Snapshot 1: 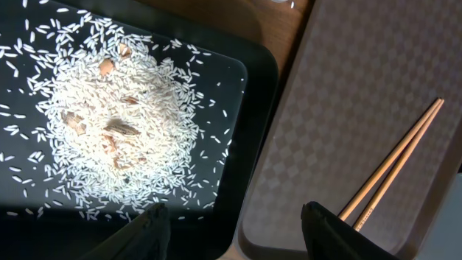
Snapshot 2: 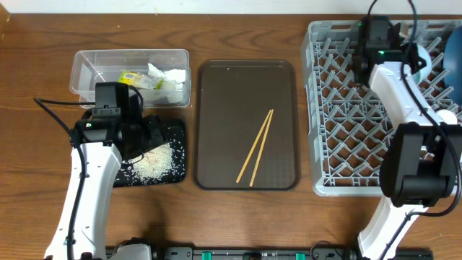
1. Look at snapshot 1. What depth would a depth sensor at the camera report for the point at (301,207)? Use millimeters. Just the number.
273
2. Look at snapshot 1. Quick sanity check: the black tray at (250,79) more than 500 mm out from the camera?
No
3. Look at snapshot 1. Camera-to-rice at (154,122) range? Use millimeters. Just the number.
202
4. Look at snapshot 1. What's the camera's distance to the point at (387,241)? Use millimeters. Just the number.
333
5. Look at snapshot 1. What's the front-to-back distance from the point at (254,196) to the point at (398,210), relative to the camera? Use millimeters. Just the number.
75
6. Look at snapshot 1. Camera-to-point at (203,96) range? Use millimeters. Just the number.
212
